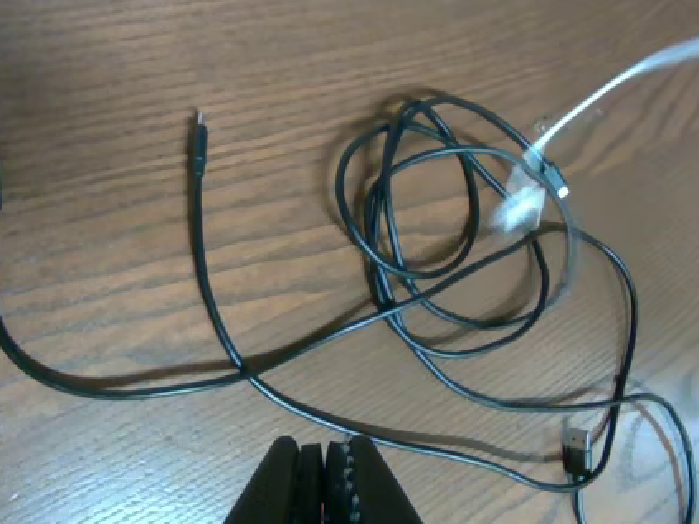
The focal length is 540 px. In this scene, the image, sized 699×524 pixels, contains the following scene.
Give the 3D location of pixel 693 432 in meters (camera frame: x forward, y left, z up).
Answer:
(0.443, -0.280, -0.139)

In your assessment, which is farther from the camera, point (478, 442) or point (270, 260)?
point (478, 442)

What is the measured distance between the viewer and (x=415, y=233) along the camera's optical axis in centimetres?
32.8

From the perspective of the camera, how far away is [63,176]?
23.4 centimetres

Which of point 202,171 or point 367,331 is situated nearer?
point 202,171

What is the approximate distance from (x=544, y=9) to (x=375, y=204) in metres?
0.232

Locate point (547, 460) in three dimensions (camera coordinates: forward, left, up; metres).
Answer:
(0.358, -0.131, -0.132)

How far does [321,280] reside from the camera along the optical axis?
29.1cm

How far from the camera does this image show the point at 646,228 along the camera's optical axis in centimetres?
44.7

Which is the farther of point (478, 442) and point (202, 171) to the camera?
point (478, 442)

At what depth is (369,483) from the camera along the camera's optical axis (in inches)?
2.90

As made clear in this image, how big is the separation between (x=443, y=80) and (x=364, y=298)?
158mm

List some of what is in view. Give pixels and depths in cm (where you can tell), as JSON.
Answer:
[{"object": "small plug", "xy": [582, 452], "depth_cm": 36.5}, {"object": "black cables", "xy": [435, 447]}, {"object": "thin pin plug", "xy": [197, 139], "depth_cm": 26.3}]

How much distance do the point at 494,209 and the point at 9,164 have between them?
280 mm

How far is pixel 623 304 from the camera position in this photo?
419 mm

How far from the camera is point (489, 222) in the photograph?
35.9cm

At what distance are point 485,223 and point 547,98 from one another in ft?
0.402

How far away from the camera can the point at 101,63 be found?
0.815 feet
